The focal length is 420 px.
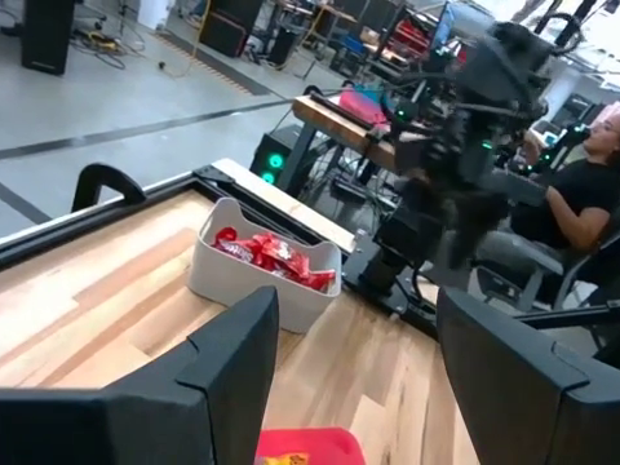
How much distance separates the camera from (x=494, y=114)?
1.326 ft

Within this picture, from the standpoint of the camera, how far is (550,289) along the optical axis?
69.20 inches

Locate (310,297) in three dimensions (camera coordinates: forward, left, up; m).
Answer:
(0.524, -0.001, -0.082)

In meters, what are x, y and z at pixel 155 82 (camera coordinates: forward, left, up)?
(3.622, 1.319, 1.287)

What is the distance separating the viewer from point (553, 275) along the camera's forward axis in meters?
1.732

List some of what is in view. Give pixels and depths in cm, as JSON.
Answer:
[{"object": "person", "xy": [601, 181], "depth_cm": 164.5}]

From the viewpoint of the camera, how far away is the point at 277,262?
1.824 ft

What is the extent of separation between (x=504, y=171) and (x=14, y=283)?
512 millimetres

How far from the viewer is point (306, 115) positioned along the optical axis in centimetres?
170.2

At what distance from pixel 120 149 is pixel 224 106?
1554 mm

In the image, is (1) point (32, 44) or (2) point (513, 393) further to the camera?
(1) point (32, 44)

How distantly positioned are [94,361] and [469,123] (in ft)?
1.447

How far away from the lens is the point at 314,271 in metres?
0.641

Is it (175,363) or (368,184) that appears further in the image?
(368,184)

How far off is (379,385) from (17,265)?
453mm

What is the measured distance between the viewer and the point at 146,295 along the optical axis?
51.0cm

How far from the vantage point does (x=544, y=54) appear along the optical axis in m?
0.403

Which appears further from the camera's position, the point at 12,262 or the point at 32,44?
the point at 32,44
